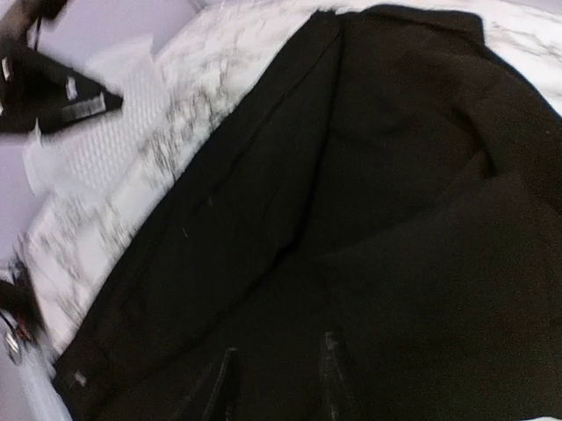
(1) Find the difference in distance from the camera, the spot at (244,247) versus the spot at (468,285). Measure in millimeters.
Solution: Approx. 96 mm.
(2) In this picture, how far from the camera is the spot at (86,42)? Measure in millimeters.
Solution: Approx. 514 mm.
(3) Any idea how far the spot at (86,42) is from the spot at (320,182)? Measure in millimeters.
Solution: Approx. 632 mm.
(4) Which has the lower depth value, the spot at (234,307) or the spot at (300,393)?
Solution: The spot at (300,393).
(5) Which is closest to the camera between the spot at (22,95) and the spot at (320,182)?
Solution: The spot at (22,95).
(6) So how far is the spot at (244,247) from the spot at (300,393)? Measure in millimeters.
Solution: Approx. 122 mm.
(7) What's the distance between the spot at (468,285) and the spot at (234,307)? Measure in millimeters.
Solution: Approx. 168 mm.
